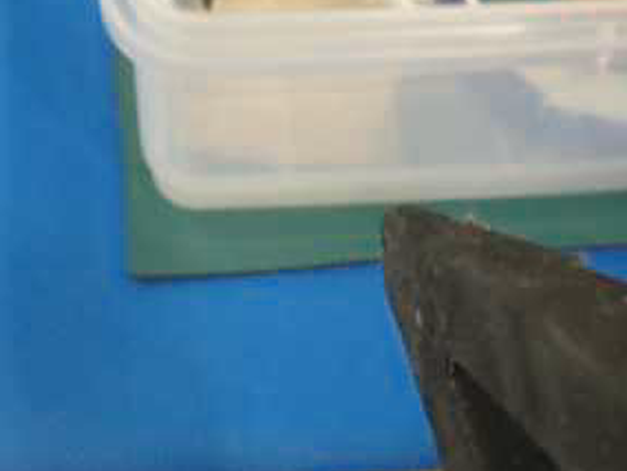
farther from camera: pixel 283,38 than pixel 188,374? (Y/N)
N.

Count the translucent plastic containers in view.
One

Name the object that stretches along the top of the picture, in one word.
Container

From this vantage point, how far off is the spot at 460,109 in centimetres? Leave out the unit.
29.2

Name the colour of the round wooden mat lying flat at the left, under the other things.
It isn't round or wooden; the flat piece is green with a straight-edged corner.

